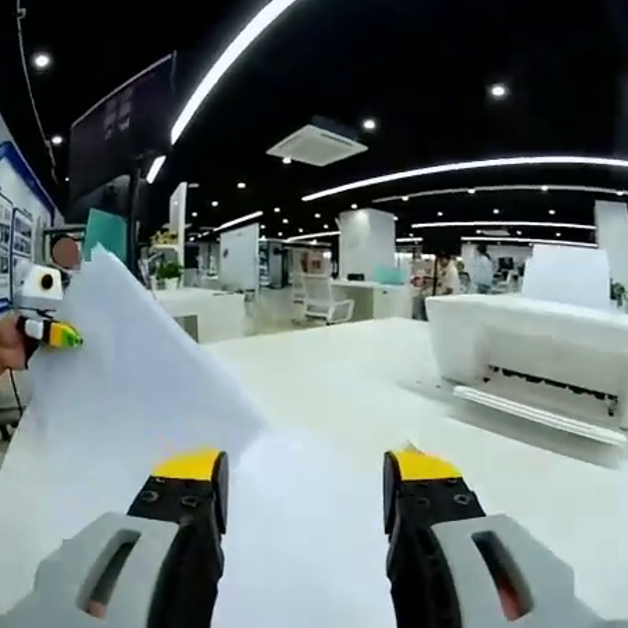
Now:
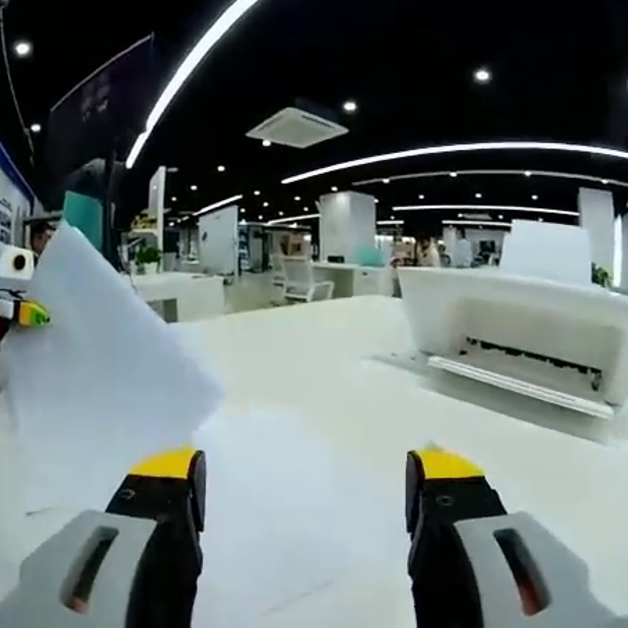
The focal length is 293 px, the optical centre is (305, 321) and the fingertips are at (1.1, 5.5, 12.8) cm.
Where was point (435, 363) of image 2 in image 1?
[460, 393]
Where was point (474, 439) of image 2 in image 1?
[493, 468]
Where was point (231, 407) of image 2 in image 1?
[258, 429]
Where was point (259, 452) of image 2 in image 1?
[288, 475]
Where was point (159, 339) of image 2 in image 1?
[188, 361]
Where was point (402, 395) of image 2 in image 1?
[424, 423]
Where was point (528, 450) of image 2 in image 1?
[545, 479]
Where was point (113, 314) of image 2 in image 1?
[143, 335]
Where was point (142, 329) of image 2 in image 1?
[171, 351]
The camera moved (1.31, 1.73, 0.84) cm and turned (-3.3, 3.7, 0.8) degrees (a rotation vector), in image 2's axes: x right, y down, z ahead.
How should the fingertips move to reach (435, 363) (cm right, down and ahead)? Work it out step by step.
Match in image 1: (460, 393)
Lens distortion: too large to triangulate
Estimated depth: about 34.6 cm
Right of the camera: about 16.6 cm
Down from the camera: about 5.4 cm
Offset = (right, down, depth) - fingertips = (16.6, 5.4, 34.6) - (1.1, 5.5, 12.8) = (15.5, -0.1, 21.8) cm
Is that point where the fingertips would close? no
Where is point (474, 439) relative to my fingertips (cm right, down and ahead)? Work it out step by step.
Match in image 1: (493, 468)
Lens distortion: too large to triangulate
Estimated depth: about 23.0 cm
Right of the camera: about 16.1 cm
Down from the camera: about 11.3 cm
Offset = (right, down, depth) - fingertips = (16.1, 11.3, 23.0) - (1.1, 5.5, 12.8) = (15.0, 5.8, 10.2) cm
Is that point where the fingertips would close? no
